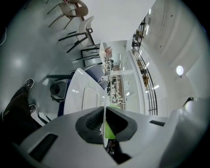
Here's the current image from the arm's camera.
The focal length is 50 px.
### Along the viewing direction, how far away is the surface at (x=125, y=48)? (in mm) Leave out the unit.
3746

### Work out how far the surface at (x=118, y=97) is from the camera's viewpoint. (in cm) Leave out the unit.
286.1

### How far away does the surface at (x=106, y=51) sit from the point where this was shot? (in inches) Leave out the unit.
44.0

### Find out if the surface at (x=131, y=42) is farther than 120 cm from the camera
Yes.

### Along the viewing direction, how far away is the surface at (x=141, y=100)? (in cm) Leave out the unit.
240.4

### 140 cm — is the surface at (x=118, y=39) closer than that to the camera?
No.

